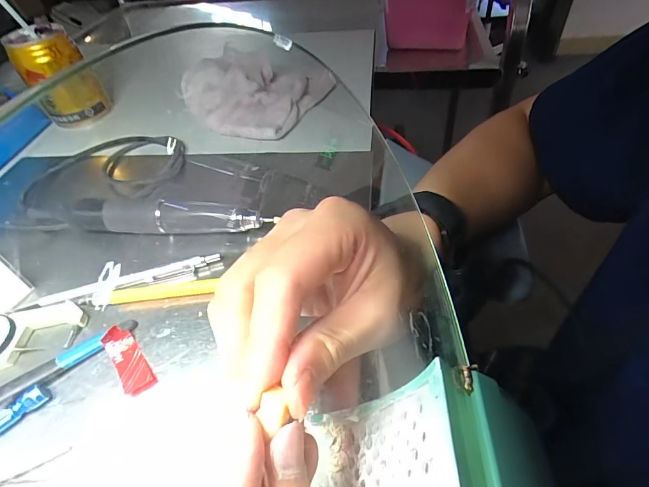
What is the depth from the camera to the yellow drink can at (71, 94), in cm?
40.2
